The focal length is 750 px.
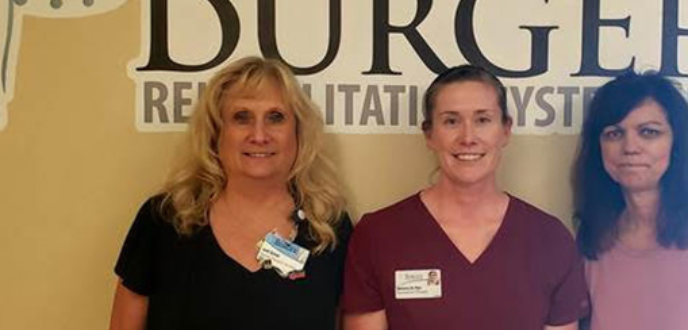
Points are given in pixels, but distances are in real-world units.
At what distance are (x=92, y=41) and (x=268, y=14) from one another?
430 mm

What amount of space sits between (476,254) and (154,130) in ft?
2.75

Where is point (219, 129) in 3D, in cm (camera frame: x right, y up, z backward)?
(-28, 8, -168)

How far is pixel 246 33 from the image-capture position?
6.00 ft

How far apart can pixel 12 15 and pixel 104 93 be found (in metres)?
0.28

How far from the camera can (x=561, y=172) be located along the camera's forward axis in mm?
1883

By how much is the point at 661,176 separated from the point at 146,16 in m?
1.25

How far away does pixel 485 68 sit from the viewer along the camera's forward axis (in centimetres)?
185

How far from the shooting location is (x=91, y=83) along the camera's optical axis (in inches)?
72.4

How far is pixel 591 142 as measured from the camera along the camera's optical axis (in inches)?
67.7

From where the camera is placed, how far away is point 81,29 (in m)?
1.84

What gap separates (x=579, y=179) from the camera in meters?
1.79

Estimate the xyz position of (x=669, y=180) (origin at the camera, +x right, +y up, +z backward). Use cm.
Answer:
(71, -3, -161)

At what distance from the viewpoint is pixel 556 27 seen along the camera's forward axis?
1850 millimetres

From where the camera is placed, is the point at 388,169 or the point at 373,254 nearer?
the point at 373,254

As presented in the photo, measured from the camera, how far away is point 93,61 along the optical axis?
184 cm

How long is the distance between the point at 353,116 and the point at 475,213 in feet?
1.40

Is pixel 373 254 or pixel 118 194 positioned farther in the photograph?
pixel 118 194

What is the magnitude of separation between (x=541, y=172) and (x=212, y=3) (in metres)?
0.91

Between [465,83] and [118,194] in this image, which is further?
[118,194]

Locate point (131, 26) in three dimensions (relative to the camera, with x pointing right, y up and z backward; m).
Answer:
(-0.51, 0.33, -1.83)
